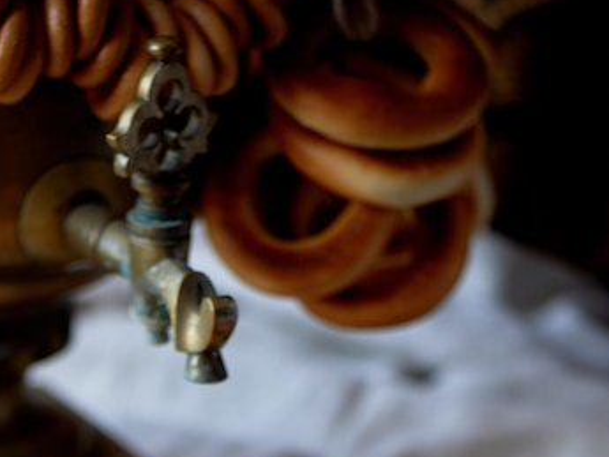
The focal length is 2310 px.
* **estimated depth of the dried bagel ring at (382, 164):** 93 cm
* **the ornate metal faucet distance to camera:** 87 cm
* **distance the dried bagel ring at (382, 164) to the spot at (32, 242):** 14 cm
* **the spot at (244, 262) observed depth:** 97 cm
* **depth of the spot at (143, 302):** 88 cm
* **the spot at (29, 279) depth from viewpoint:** 97 cm
